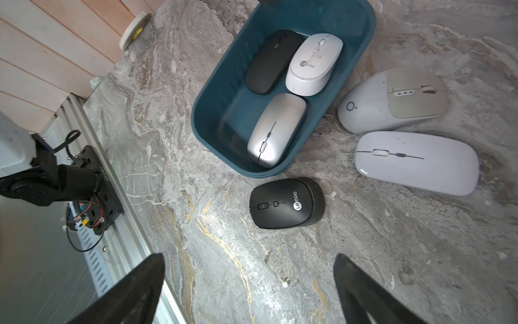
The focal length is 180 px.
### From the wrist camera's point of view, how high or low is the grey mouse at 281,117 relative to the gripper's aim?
Up: 2.2 centimetres.

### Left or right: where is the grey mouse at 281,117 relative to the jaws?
Right.

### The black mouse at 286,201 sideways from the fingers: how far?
Right: 4.5 centimetres.

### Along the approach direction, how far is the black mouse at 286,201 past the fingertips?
Approx. 11.9 centimetres.

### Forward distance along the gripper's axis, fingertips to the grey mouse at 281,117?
Approx. 19.6 centimetres.

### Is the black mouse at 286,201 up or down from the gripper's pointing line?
Down.

